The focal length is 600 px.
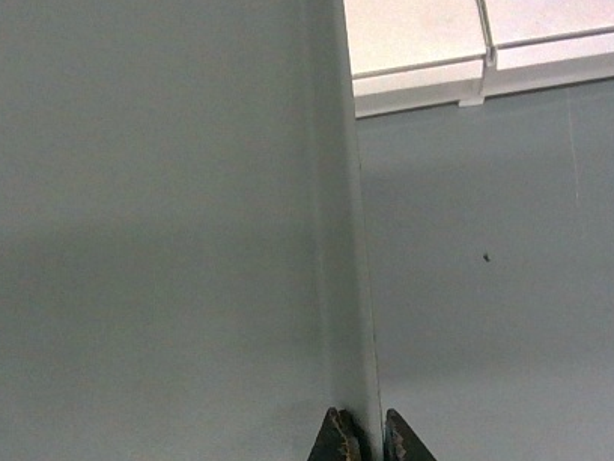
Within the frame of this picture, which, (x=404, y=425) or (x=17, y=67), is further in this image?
(x=17, y=67)

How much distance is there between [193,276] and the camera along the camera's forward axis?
4.68 inches

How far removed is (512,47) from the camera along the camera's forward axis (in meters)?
0.89

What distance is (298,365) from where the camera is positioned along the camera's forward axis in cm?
10.9

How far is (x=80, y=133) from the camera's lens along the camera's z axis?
0.439 feet

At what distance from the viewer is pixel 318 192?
0.12 m

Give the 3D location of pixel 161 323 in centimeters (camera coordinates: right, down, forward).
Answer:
(-2.8, 1.8, 11.6)

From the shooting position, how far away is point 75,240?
0.12 m

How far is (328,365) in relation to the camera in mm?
105

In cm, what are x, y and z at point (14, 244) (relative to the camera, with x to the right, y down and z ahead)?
(-6.1, 0.3, 12.5)

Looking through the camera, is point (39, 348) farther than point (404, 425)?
Yes

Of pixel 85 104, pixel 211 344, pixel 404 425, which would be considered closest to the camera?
pixel 404 425

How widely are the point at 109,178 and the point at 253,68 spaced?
3.9cm

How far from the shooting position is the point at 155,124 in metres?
0.13

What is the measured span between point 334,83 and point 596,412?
85.6cm

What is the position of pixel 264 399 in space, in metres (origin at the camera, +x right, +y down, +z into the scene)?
(-0.008, 0.031, 0.108)

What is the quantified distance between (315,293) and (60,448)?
0.182ft

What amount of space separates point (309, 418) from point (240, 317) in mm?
24

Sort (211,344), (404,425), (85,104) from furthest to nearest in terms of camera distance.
(85,104), (211,344), (404,425)

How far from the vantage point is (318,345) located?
11.0cm

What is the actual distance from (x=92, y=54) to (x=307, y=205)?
0.06 meters
